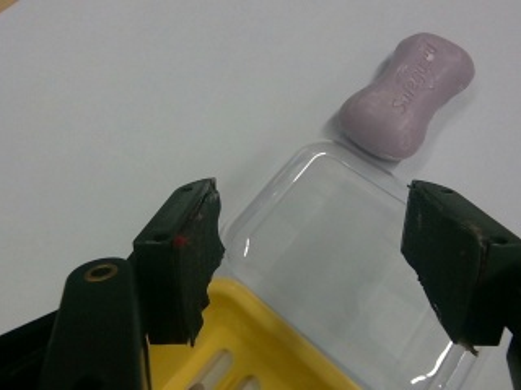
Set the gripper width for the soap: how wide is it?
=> About 0.040 m across.
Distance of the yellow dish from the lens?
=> Depth: 0.165 m.
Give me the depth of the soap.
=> 0.199 m or so.
